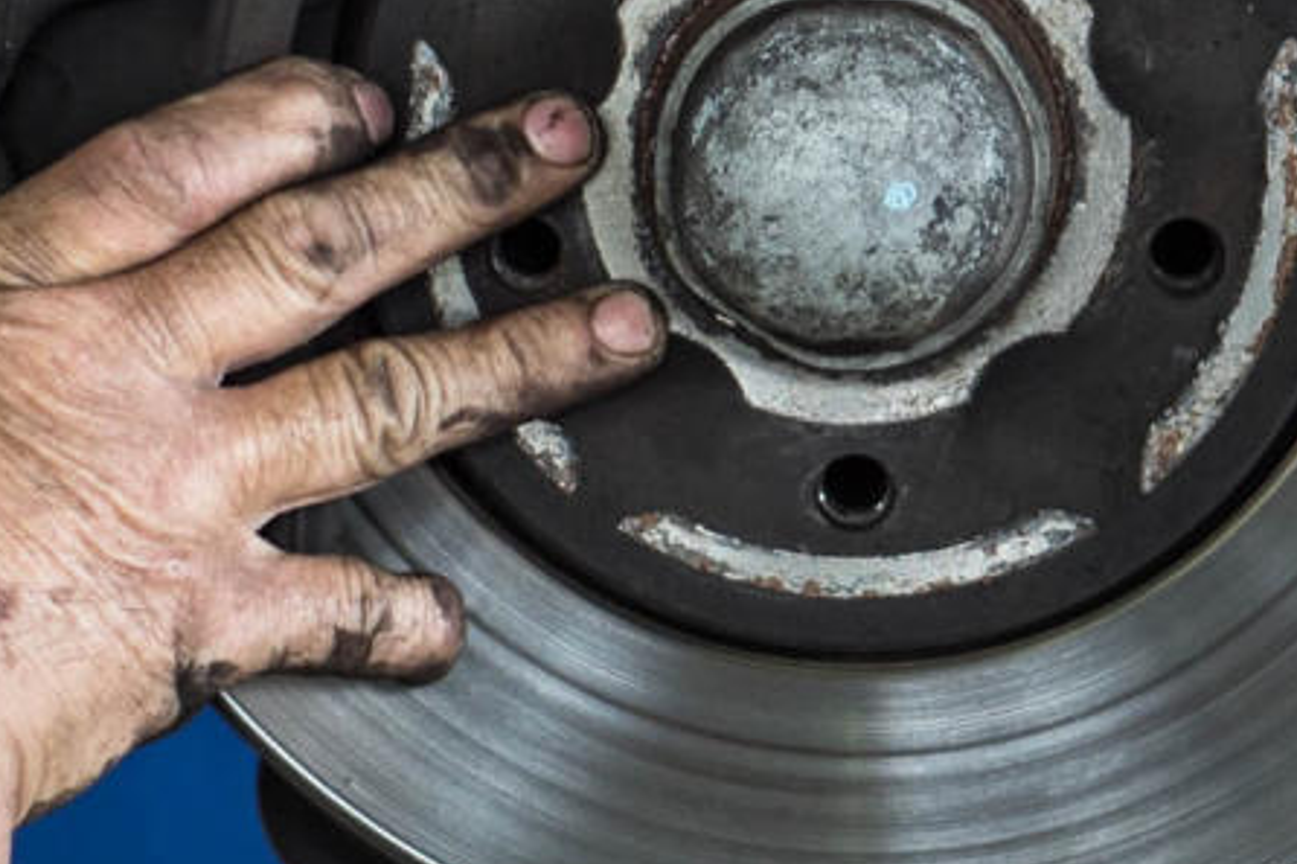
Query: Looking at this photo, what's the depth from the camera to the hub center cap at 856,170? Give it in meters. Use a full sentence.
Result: The distance from the camera to the hub center cap at 856,170 is 0.810 m.
